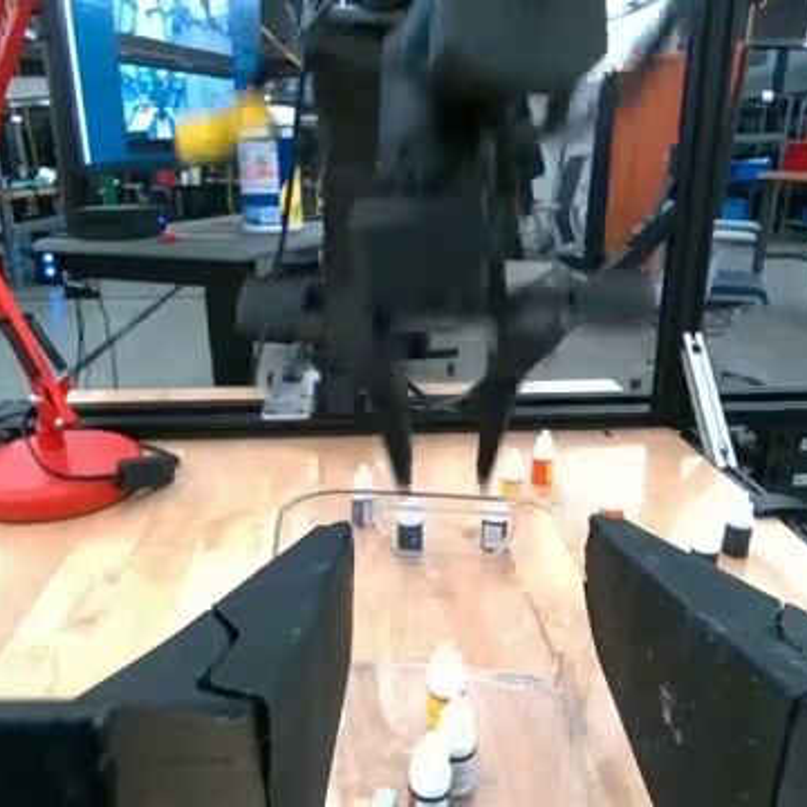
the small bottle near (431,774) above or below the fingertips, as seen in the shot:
below
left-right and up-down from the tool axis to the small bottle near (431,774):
right: 0.6 centimetres and down: 21.8 centimetres
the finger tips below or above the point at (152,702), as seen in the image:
above
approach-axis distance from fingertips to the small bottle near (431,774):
16.2 centimetres
